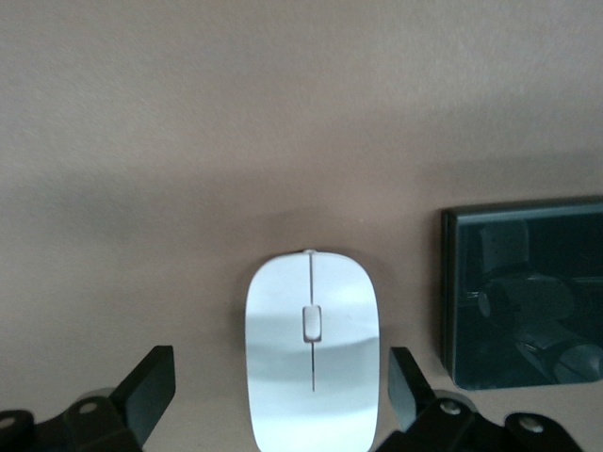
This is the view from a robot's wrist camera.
Find the depth of point (x=363, y=136).
A: 149 mm
B: 85 mm
-> A
In this picture, how far from the camera is point (x=168, y=327)?
A: 52 mm
B: 173 mm
C: 28 mm
D: 95 mm
-> B
From this vantage point, how far off is point (x=303, y=43)?
A: 52 mm
B: 32 mm
C: 86 mm
D: 140 mm
-> D
If I drew a straight line from point (x=334, y=283) to point (x=248, y=144), how long would it be?
A: 67 mm
B: 36 mm
-> A
Estimate the distance from the camera to point (x=248, y=144).
A: 74 mm
B: 150 mm
-> B
Point (x=368, y=121) — depth?
A: 77 mm
B: 40 mm
C: 147 mm
-> C
